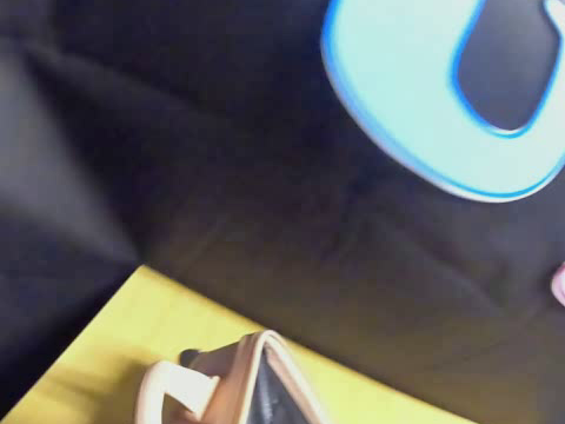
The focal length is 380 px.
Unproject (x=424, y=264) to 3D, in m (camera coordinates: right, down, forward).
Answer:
(0.169, 0.061, 0.415)

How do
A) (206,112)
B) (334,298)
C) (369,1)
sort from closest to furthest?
(369,1) → (206,112) → (334,298)

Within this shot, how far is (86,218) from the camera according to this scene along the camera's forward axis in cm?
40.9

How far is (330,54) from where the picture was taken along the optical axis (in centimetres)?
30.2

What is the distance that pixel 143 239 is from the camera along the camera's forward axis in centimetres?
45.0

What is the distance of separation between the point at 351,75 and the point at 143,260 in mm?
368

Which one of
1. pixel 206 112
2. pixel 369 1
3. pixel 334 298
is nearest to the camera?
pixel 369 1

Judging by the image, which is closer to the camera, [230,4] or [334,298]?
[230,4]

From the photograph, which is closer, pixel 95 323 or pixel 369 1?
pixel 369 1

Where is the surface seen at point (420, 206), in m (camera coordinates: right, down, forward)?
(0.146, -0.010, 0.376)

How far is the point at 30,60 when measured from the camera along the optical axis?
0.973ft

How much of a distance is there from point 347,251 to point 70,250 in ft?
1.12

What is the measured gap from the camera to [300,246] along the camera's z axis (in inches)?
16.72

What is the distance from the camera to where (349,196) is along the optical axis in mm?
379

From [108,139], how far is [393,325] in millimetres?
435

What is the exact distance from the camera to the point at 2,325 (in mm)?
379

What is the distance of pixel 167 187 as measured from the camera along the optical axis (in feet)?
1.30

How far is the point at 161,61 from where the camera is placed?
0.32 meters

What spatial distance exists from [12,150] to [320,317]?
444 mm

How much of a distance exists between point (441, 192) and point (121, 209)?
360 millimetres

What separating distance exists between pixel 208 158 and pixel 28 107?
0.661 ft

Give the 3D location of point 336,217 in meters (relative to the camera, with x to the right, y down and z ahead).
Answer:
(0.057, 0.005, 0.395)

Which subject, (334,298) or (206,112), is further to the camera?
(334,298)
